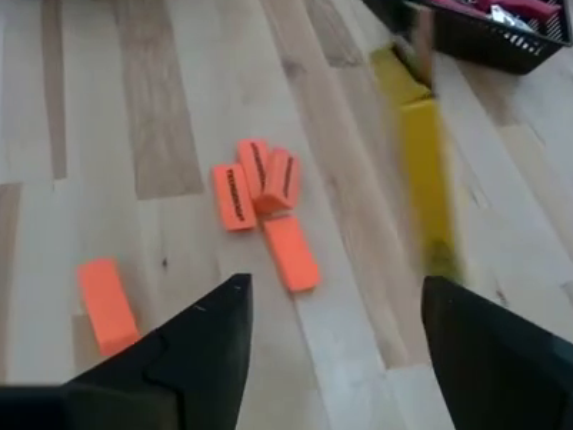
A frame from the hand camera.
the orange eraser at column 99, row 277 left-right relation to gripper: left
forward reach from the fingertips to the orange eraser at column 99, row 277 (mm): 147
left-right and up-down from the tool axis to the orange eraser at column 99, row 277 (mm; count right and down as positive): -126, 74
